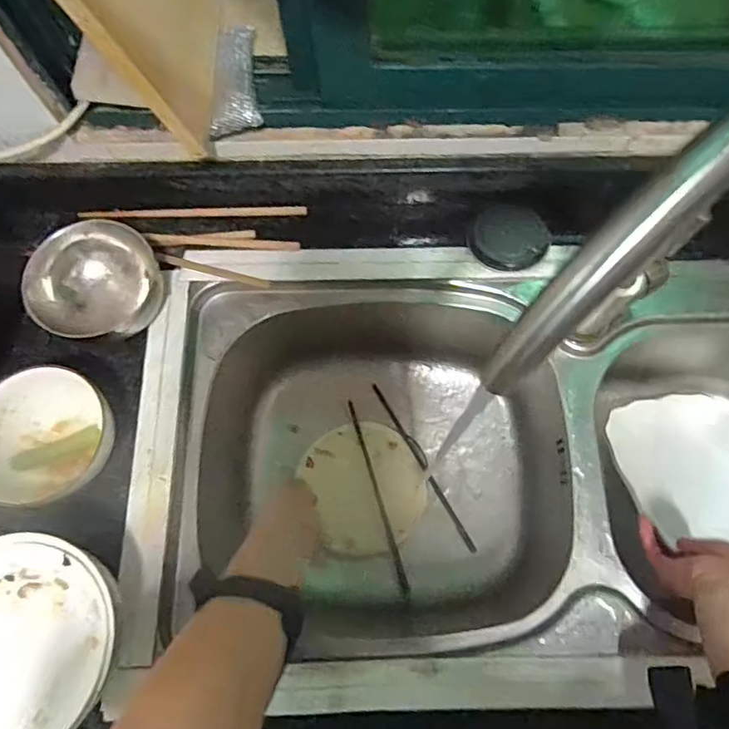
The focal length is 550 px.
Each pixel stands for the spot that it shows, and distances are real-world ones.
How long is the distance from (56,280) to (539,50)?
0.48 m

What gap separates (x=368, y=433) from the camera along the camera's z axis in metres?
0.69

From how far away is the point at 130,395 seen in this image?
21.19 inches

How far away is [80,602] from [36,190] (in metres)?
0.50

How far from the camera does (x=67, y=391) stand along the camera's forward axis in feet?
1.72

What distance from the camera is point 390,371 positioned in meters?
0.71

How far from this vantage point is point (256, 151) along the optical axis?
526mm

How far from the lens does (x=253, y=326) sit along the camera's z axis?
56.7 centimetres

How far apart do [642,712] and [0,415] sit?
1.865ft

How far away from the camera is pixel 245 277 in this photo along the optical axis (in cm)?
55.2

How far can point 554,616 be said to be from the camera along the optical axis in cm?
46.9

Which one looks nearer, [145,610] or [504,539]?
[145,610]

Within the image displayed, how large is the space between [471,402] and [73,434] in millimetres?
439

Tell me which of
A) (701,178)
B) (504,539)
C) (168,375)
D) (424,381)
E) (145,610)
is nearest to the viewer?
(701,178)

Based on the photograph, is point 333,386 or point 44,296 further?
point 333,386

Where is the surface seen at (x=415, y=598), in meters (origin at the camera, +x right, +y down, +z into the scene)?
(0.059, 0.268, 0.629)

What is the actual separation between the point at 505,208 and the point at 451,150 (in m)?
0.08

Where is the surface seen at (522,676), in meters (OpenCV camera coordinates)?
(0.131, 0.257, 0.448)

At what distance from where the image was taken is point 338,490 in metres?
0.67

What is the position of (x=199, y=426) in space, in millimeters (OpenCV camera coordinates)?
(-159, 60, 538)

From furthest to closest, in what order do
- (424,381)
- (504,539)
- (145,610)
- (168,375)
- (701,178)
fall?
(424,381), (504,539), (168,375), (145,610), (701,178)

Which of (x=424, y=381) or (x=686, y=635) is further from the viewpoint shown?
(x=424, y=381)

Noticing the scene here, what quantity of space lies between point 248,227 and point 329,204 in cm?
9.1
